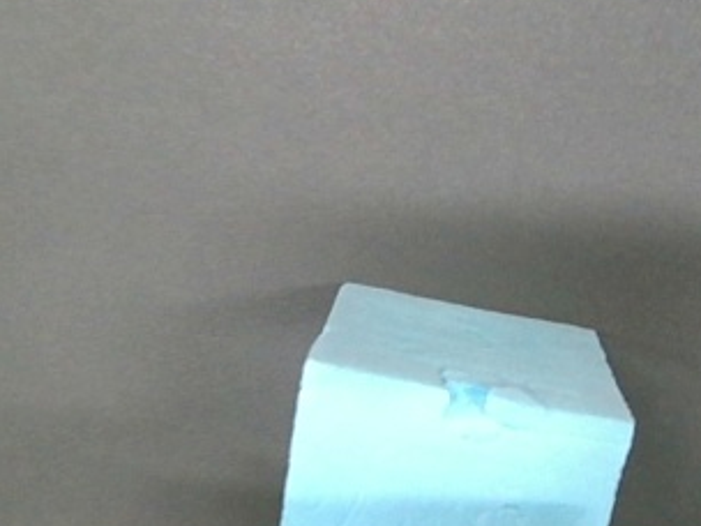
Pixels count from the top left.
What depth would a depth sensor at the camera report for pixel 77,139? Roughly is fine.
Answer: roughly 0.21 m
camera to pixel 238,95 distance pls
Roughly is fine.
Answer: roughly 0.21 m
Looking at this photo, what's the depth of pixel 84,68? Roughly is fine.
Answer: roughly 0.21 m
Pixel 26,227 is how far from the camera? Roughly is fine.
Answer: roughly 0.22 m
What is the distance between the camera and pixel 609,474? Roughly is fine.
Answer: roughly 0.14 m
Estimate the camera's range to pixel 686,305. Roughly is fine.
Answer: roughly 0.20 m
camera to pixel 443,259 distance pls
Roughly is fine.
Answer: roughly 0.21 m
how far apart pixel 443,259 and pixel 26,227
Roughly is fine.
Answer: roughly 0.10 m
